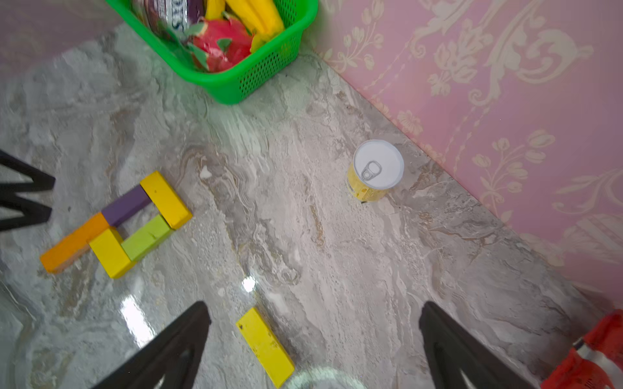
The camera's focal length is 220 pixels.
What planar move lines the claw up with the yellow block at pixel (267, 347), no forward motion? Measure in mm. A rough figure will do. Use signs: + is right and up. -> (-58, -204)
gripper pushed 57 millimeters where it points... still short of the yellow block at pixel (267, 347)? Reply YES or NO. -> YES
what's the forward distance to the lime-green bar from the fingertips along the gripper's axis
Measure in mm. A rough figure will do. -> 183
